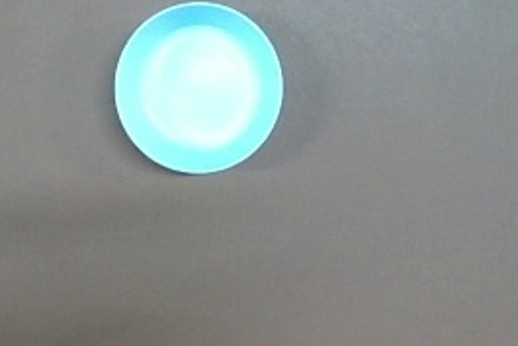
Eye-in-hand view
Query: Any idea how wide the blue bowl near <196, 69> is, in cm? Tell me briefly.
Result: Roughly 12.2cm.
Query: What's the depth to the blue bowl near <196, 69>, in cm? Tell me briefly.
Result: 57.4cm or so.
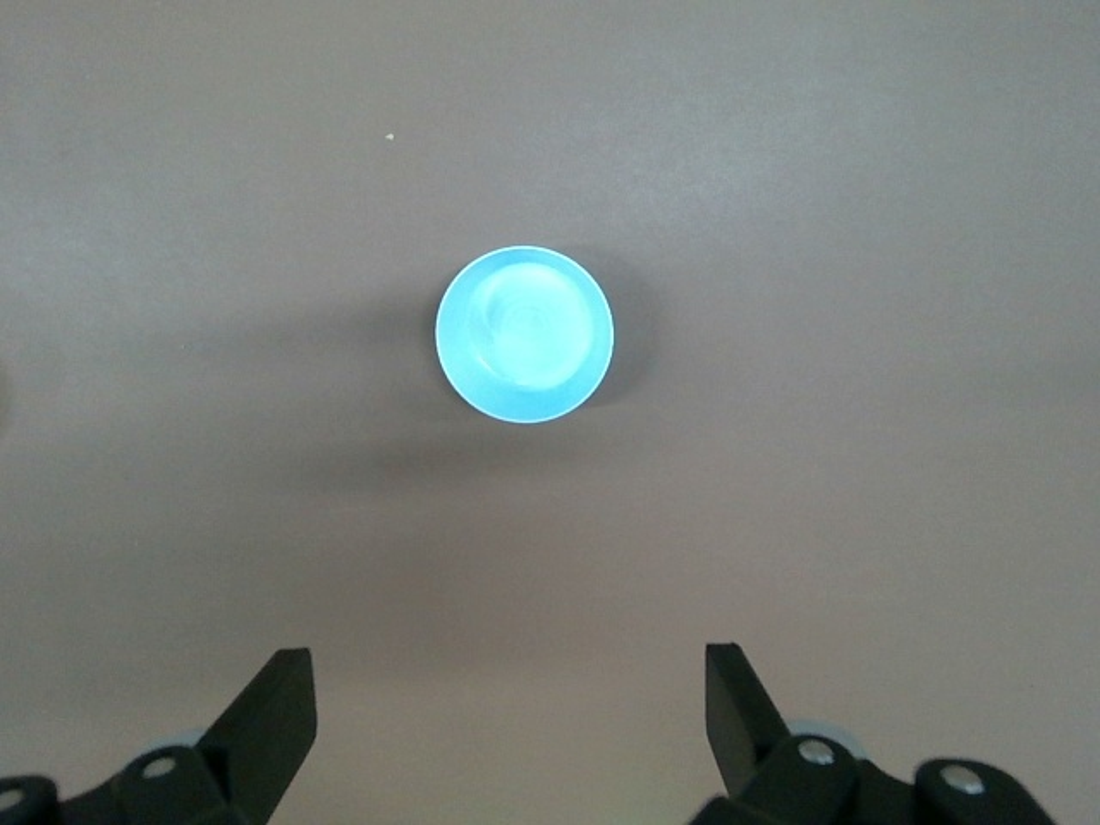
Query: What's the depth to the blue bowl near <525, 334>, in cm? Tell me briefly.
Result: 48.9cm or so.
